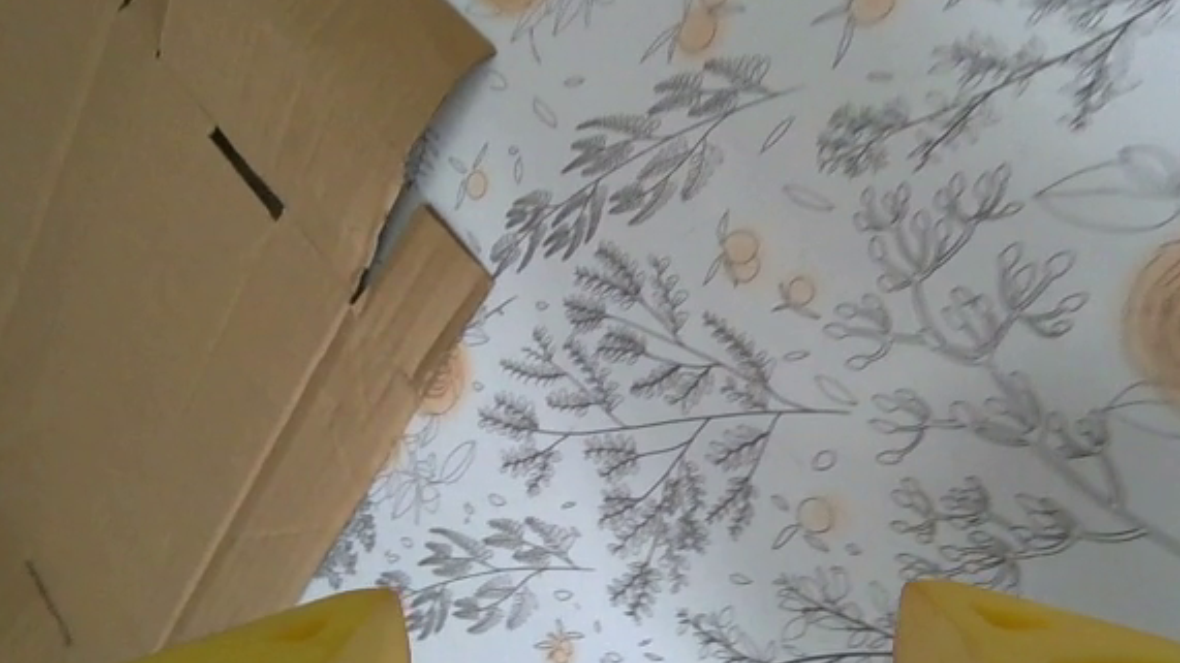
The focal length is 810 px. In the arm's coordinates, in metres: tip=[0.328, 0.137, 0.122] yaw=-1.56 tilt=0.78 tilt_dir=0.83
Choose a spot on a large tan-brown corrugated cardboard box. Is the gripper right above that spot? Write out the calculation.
Large tan-brown corrugated cardboard box: at (197, 127)
Where the gripper would land: (933, 494)
Offset right in the image ≈ -0.292 m
Offset up in the image ≈ 0.135 m
Image right, in the arm's axes = (cos(yaw), sin(yaw)) = (cos(-1.56), sin(-1.56)) = (0.011, -1.000)
Image up, in the arm's axes = (-sin(yaw), cos(yaw)) = (1.000, 0.011)
Move = offset right * image right + offset up * image up = -0.292 * (0.011, -1.000) + 0.135 * (1.000, 0.011) = (0.132, 0.293) m
New position = tip + move = (0.328, 0.137) + (0.132, 0.293) = (0.460, 0.430) m
Length of the move = sqrt(0.132^2 + 0.293^2) = 0.321 m
Lined up (within 0.02 m)? 0.321 >= 0.02, so no
